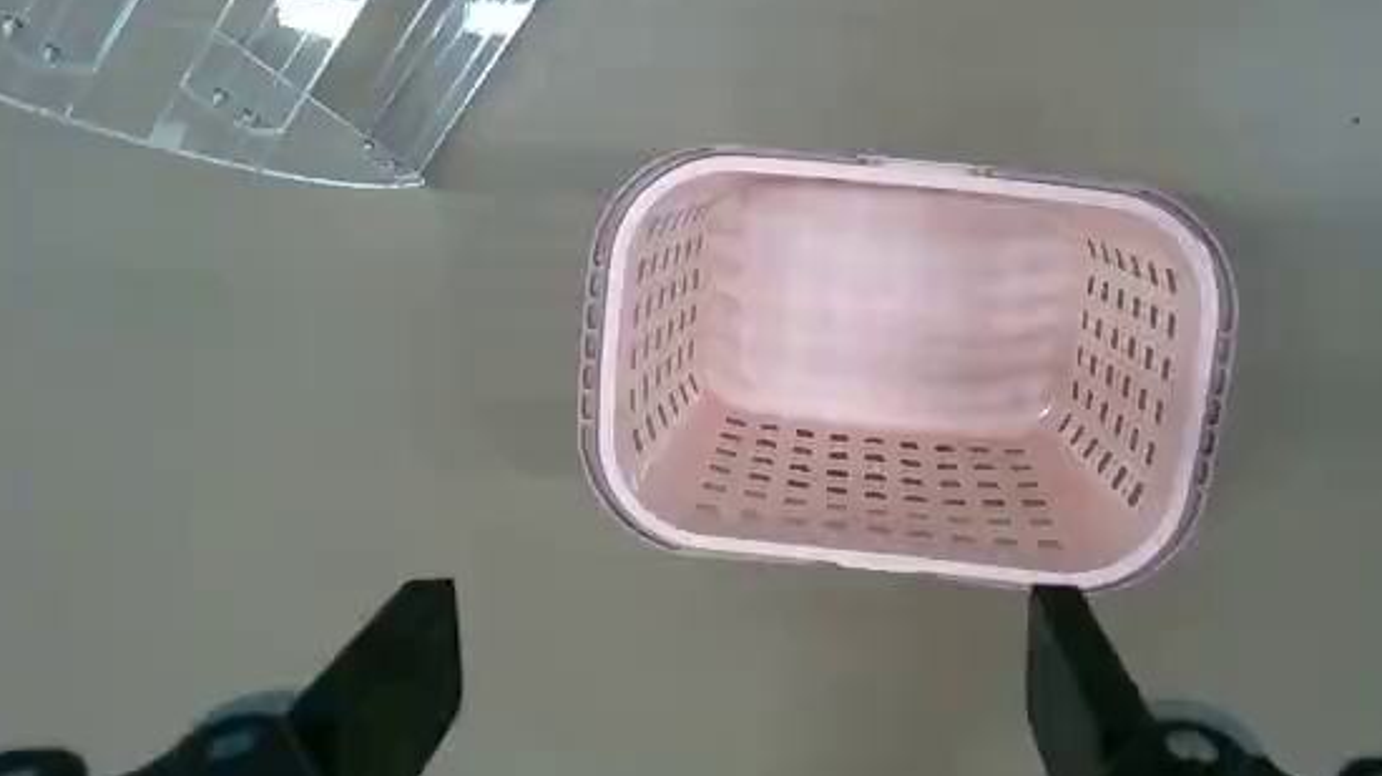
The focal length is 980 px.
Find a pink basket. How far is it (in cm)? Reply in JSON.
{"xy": [873, 485], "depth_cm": 55.9}
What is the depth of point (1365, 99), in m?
0.594
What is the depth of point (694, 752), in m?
0.685
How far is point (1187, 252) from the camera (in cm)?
44.1
